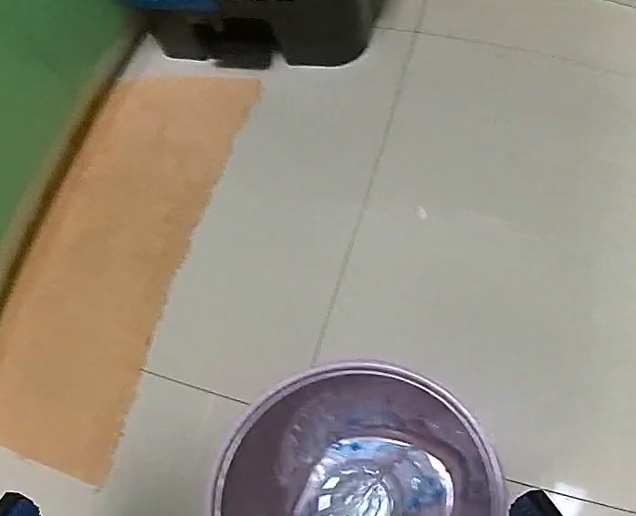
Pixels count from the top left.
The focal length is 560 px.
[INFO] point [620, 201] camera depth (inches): 25
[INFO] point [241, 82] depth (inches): 32
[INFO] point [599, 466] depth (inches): 20
